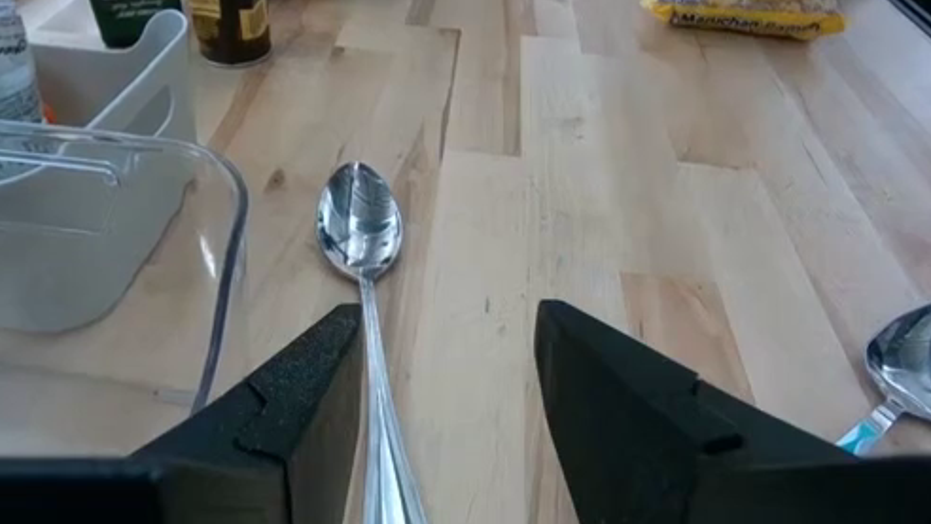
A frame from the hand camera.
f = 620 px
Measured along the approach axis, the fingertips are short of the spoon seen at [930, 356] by 100 millimetres.
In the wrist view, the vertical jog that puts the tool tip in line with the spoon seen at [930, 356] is 70 millimetres down.
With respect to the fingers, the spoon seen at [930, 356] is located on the right.
